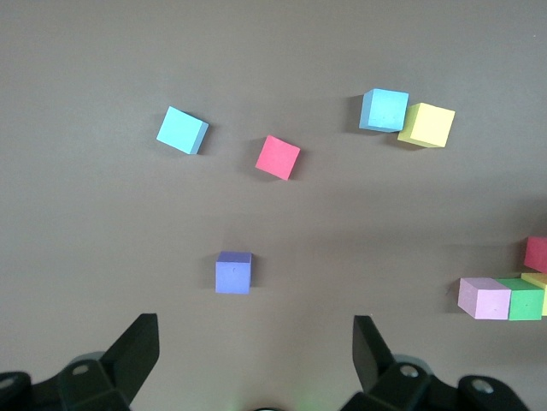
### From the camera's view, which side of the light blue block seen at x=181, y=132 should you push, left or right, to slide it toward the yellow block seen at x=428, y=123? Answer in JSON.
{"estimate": "left"}

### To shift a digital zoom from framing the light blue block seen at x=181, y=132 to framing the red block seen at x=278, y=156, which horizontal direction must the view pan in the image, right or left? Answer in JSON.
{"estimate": "right"}

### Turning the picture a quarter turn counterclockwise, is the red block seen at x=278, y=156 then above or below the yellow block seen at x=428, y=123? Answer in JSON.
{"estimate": "below"}

